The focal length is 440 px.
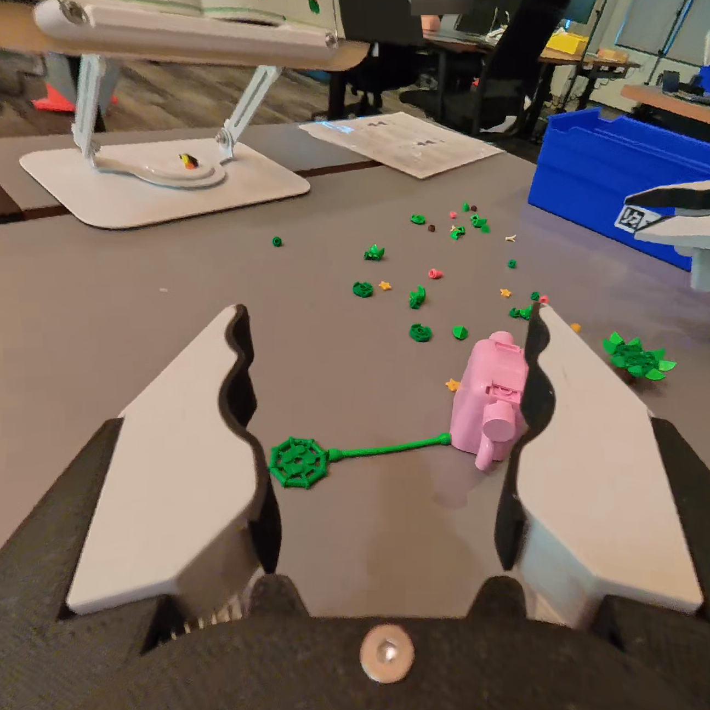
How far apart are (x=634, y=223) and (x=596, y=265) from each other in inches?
3.78

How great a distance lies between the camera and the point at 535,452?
0.08 meters

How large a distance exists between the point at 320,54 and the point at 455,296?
236 millimetres

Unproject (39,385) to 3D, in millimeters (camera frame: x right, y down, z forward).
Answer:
(-159, 15, 244)

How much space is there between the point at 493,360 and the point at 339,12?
0.35 meters

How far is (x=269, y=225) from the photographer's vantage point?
41.2cm

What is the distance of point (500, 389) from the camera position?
0.22 meters

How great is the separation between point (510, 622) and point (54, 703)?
52 mm

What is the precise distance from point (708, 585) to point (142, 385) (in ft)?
0.83

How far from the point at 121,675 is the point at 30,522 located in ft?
0.11

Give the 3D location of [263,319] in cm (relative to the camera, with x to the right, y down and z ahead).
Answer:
(-5.9, -2.5, 30.8)

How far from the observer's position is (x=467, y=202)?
53.2 centimetres

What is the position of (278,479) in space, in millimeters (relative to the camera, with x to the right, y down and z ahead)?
(-34, 58, 215)

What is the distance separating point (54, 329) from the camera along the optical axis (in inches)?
10.87

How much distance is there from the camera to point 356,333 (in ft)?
1.02

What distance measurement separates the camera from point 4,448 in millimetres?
215

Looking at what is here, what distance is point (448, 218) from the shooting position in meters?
0.49

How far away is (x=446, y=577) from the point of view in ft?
0.62
